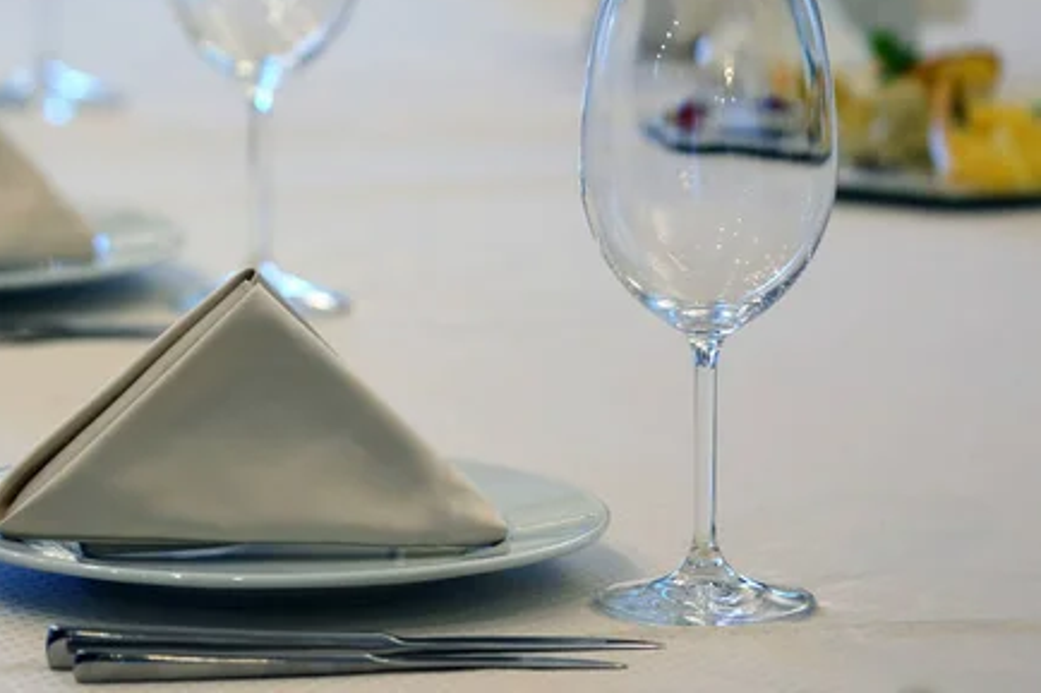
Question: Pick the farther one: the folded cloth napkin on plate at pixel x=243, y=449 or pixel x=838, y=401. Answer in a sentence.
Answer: Between the folded cloth napkin on plate at pixel x=243, y=449 and pixel x=838, y=401, the more distant from the lens is pixel x=838, y=401.

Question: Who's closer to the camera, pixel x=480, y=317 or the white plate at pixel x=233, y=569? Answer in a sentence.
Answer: Weighing pixel x=480, y=317 against the white plate at pixel x=233, y=569 for camera distance, the nearer is the white plate at pixel x=233, y=569.

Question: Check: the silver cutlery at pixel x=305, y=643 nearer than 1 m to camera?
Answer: no

